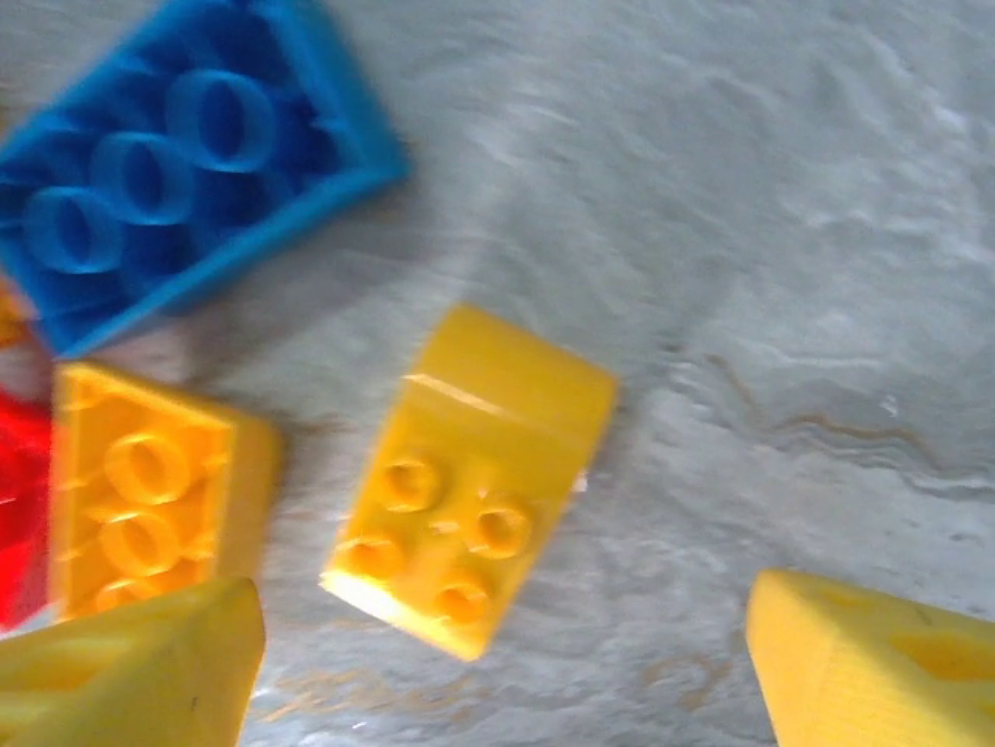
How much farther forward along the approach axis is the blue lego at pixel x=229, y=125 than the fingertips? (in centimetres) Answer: 3 centimetres.
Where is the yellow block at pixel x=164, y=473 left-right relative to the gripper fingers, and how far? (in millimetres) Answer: Left: 61 millimetres.
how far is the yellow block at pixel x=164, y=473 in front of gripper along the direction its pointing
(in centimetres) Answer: 2 centimetres.
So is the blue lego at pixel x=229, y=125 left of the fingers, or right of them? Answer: Left.
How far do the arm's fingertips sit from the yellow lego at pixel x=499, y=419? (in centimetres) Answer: 3 centimetres.
